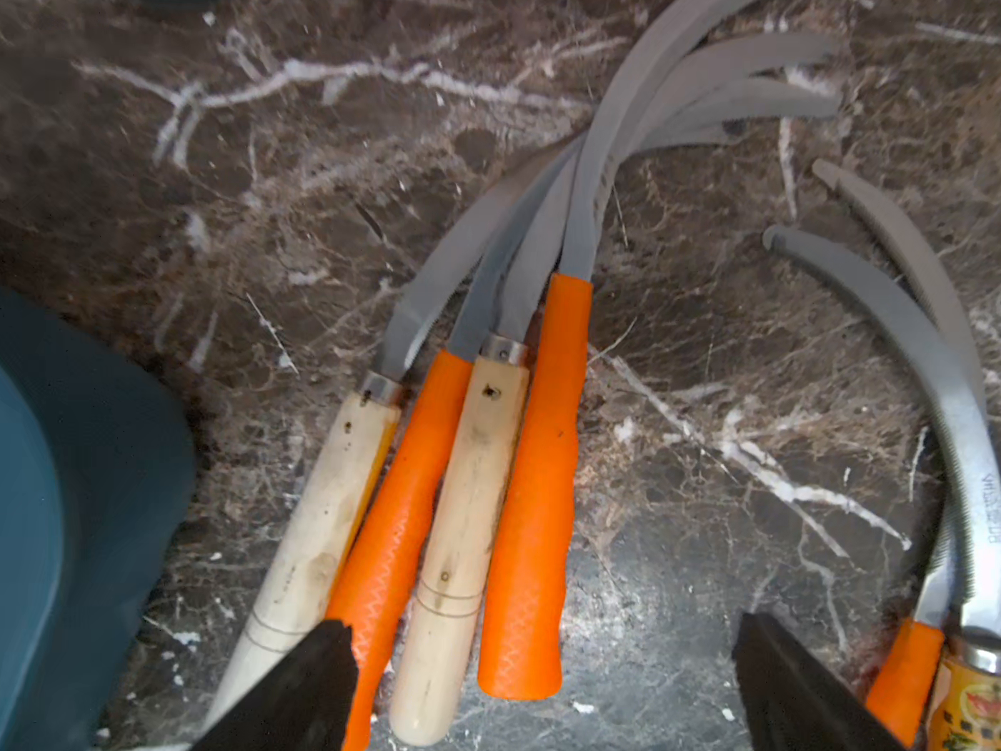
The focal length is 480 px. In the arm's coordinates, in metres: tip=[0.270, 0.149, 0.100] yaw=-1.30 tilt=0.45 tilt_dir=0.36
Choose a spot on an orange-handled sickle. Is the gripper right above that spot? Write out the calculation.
Orange-handled sickle: at (526, 581)
Where the gripper would land: (558, 515)
Gap right in the image ≈ -0.011 m
Gap up in the image ≈ -0.022 m
Image right, in the arm's axes = (cos(yaw), sin(yaw)) = (cos(-1.30), sin(-1.30)) = (0.267, -0.964)
Image up, in the arm's axes = (-sin(yaw), cos(yaw)) = (0.964, 0.267)
Move = gap right × image right + gap up × image up = -0.011 × (0.267, -0.964) + (-0.022) × (0.964, 0.267) = (-0.024, 0.005) m
Goal = tip + move = (0.270, 0.149) + (-0.024, 0.005) = (0.246, 0.154) m
Distance to move = √((-0.024)² + 0.005²) = 0.025 m
Lined up (within 0.02 m)? 0.025 ≥ 0.02, so no
